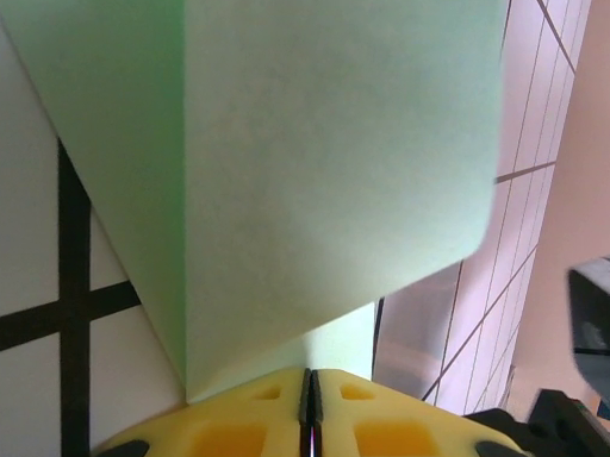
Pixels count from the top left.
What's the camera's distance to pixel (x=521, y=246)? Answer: I'd estimate 0.425 m.
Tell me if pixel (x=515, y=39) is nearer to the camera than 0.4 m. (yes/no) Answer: yes
